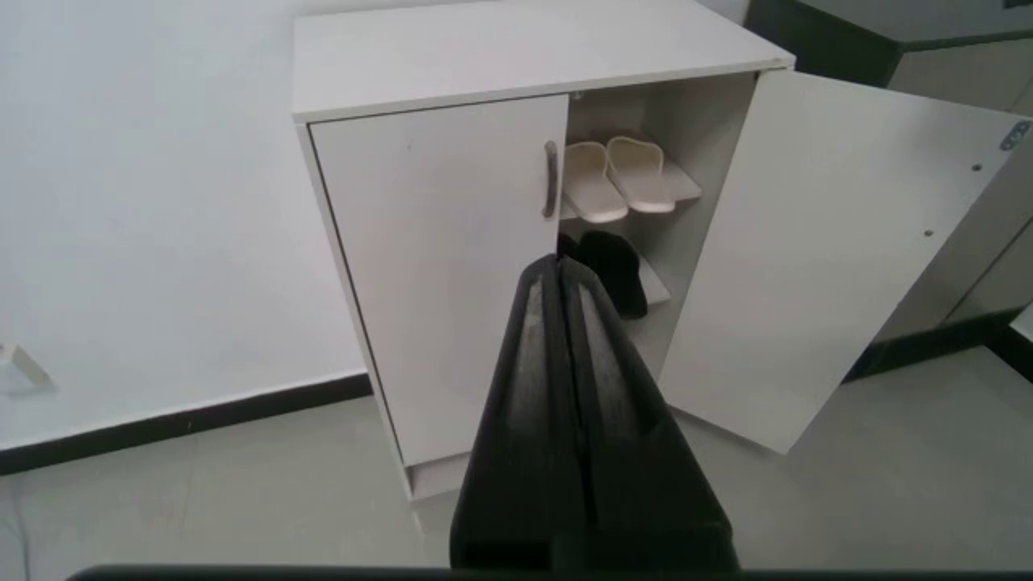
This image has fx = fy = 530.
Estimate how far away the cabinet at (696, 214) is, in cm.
61.8
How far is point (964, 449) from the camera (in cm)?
128.1
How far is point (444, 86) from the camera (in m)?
0.545
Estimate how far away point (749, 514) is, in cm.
116.0
